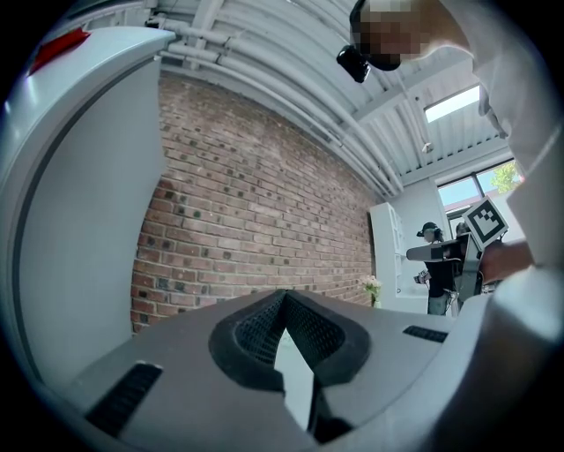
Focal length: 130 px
[request] the depth at the spot at pixel (297, 261)?
A: 0.87 m B: 0.43 m
[reply] A
[request] the depth at the spot at pixel (330, 181)?
A: 9.19 m B: 1.34 m C: 2.55 m D: 4.84 m
[reply] B
[request] the depth at the spot at pixel (342, 168)?
A: 1.61 m B: 1.05 m C: 0.68 m D: 2.49 m
[reply] A
[request] the depth at the spot at pixel (203, 196)?
A: 0.43 m B: 0.20 m C: 0.29 m D: 0.62 m
[reply] D
[request] the depth at the spot at pixel (369, 186)?
A: 2.14 m B: 3.39 m C: 5.36 m
[reply] A
[request] the depth at the spot at pixel (230, 257)?
A: 0.30 m B: 0.64 m C: 0.21 m D: 0.44 m
[reply] B
[request] Estimate, in the real 3D scene, the distance from the spot at pixel (330, 181) to the spot at pixel (203, 196).
A: 0.45 m B: 1.21 m C: 0.27 m D: 0.74 m
[reply] B
